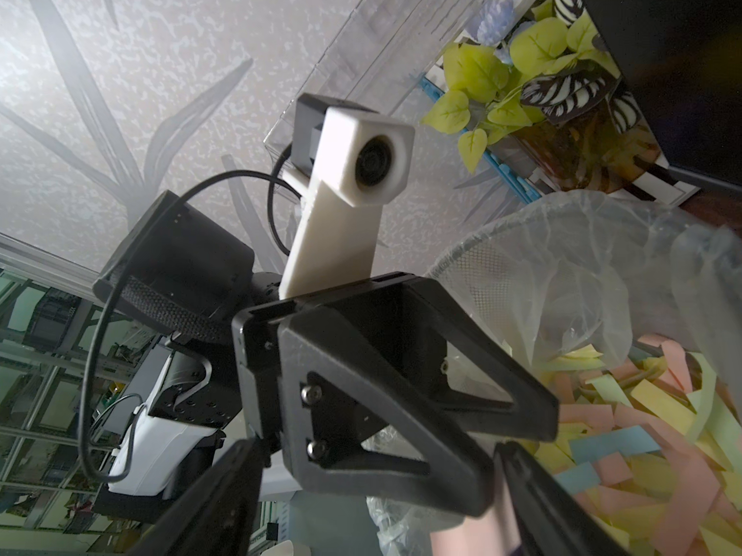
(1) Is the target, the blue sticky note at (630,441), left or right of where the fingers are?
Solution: right
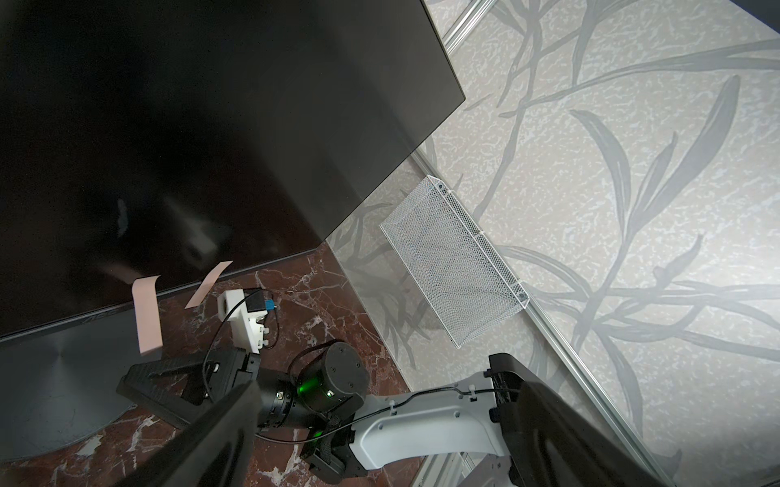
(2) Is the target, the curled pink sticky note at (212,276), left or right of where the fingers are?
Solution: left
